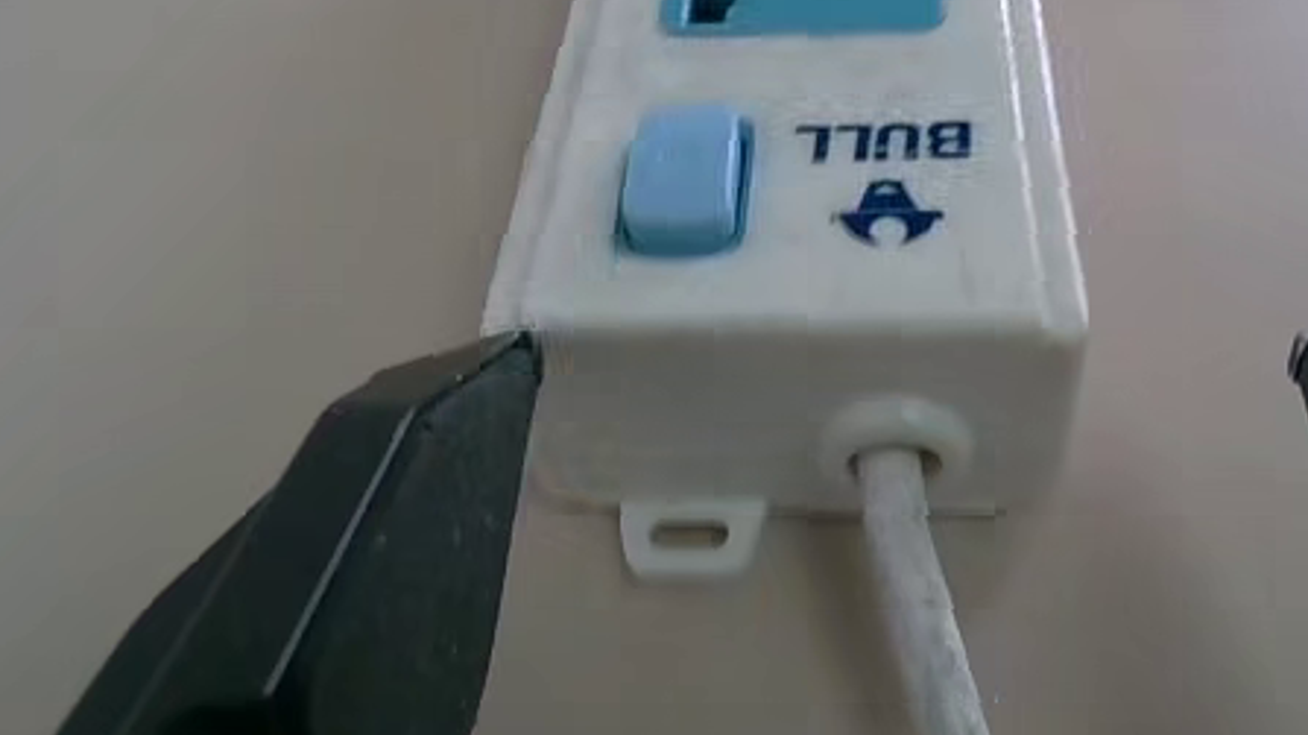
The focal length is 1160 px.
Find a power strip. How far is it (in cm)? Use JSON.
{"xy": [791, 259], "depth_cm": 11.2}
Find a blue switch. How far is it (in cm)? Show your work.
Location: (686, 162)
Edges: (625, 175), (744, 186)
Apparent size = √((744 − 625)² + (186 − 175)²) = 120 px
Physical size ≈ 1.2 cm
Distance = focal length × physical size / apparent size = 1160 × 1.2 / 120 = 11.6 cm
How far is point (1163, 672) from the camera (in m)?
0.116
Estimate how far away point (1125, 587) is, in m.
0.124
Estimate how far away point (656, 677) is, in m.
0.120
